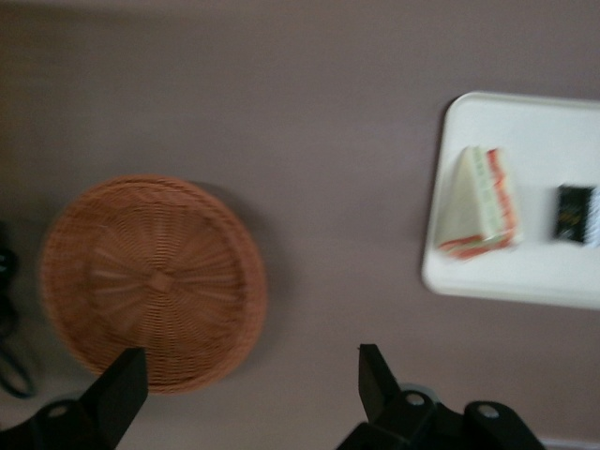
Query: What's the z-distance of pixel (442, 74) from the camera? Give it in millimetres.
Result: 459 millimeters
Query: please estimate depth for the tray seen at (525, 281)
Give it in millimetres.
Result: 499 millimeters
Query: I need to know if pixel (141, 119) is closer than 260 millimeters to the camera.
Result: no
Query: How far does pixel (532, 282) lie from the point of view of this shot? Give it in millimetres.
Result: 499 millimeters
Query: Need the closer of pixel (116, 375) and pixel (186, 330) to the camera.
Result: pixel (116, 375)
